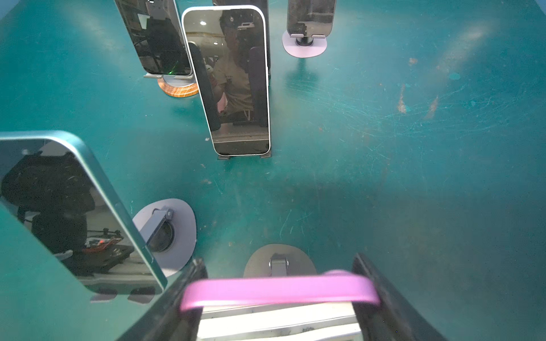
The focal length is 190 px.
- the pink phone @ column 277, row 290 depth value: 2.6 inches.
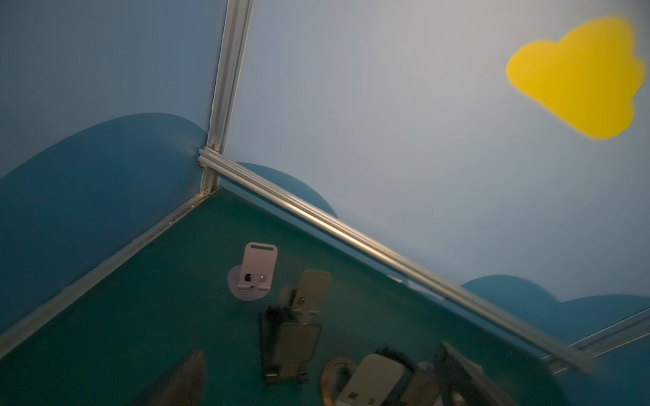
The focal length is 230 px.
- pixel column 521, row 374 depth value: 24.1 inches.
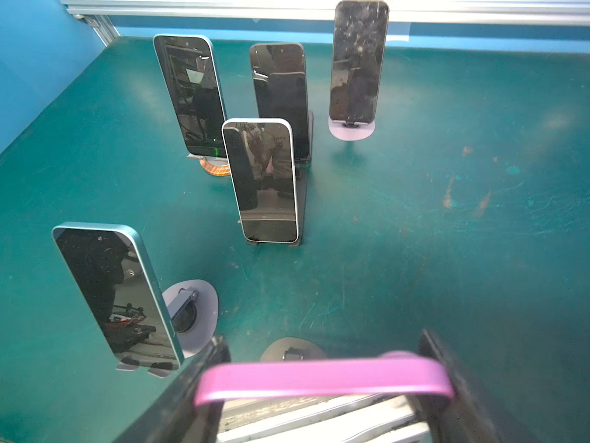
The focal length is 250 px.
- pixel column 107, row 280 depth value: 8.6 inches.
